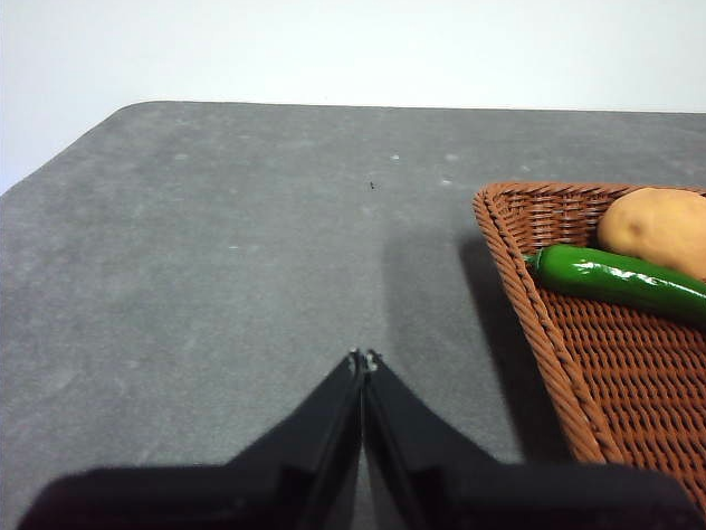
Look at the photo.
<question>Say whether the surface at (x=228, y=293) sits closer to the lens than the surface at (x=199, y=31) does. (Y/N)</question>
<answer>Y</answer>
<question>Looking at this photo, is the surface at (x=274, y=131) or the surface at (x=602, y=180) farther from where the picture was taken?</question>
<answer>I'd go with the surface at (x=274, y=131).</answer>
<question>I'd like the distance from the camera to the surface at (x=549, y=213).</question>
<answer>37 centimeters or so.</answer>
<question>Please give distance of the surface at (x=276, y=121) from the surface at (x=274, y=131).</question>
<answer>They're about 4 centimeters apart.</answer>
